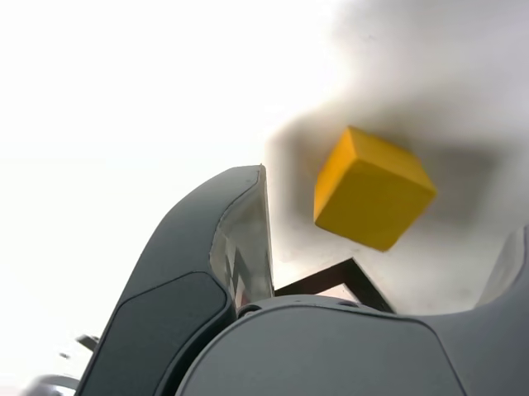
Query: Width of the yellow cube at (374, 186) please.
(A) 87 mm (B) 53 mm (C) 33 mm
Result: B
